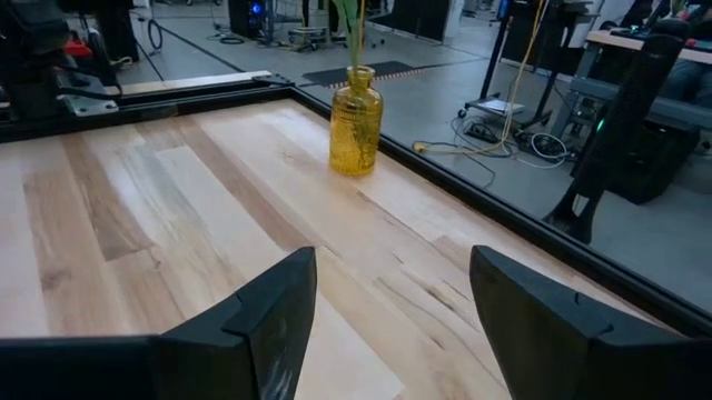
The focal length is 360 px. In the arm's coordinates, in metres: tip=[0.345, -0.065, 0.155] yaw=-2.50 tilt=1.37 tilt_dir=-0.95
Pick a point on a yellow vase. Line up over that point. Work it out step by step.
Yellow vase: pixel (354, 137)
Spot straight below the gripper: below the picture
Error right in the picture ≈ -0.012 m
Error up in the picture ≈ 0.338 m
Picture right, in the arm's axes = (cos(yaw), sin(yaw)) = (cos(-2.50), sin(-2.50)) = (-0.801, -0.598)
Picture up, in the arm's axes = (-sin(yaw), cos(yaw)) = (0.598, -0.801)
Move = error right × picture right + error up × picture up = -0.012 × (-0.801, -0.598) + 0.338 × (0.598, -0.801) = (0.212, -0.264) m
New position = tip + move = (0.345, -0.065) + (0.212, -0.264) = (0.557, -0.329) m
Distance to move = √(0.212² + (-0.264)²) = 0.339 m
Lined up already (within 0.02 m)? 0.339 ≥ 0.02, so no
